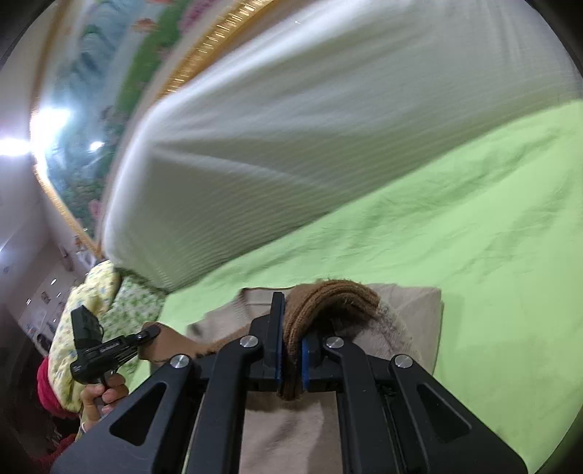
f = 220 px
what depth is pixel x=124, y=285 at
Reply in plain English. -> It's 64.0 cm away.
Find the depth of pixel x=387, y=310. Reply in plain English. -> Roughly 10.3 cm from the viewpoint.
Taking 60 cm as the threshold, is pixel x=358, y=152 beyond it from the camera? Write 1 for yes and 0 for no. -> 0
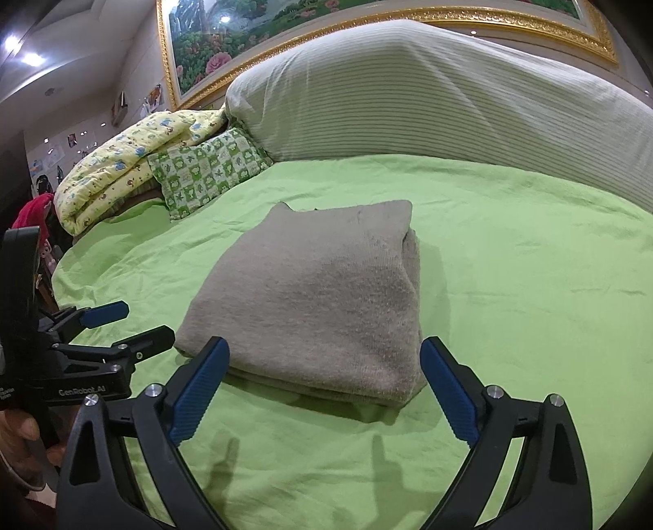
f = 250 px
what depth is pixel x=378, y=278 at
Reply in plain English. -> It's 18.1 cm away.
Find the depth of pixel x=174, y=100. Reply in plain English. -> Roughly 108.2 cm from the viewpoint.
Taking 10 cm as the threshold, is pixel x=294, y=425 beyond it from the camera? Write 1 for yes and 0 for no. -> 1
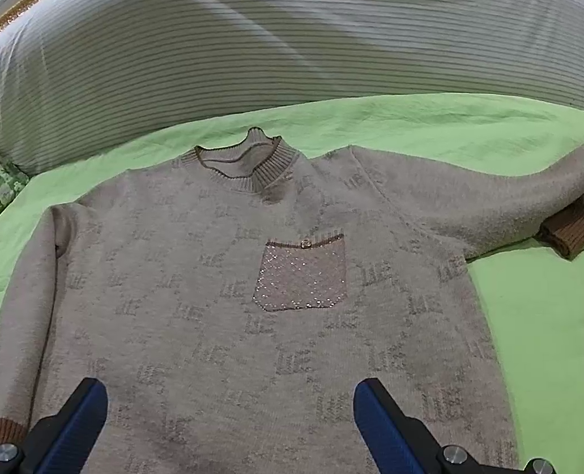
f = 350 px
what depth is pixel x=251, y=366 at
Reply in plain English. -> It's 21.5 cm away.
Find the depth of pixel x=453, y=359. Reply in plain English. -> Roughly 17.7 cm from the viewpoint.
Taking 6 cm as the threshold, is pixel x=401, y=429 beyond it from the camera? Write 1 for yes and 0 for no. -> 1
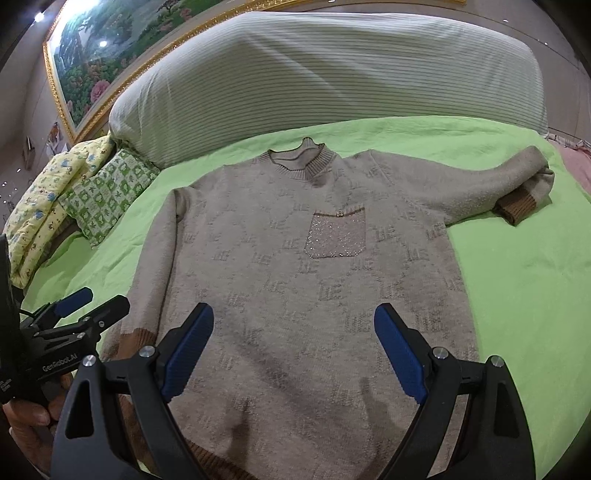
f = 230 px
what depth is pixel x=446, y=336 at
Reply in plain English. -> It's 13.4 cm away.
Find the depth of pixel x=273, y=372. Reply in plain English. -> Roughly 16.7 cm from the viewpoint.
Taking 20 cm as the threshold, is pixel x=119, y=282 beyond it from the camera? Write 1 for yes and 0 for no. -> 1
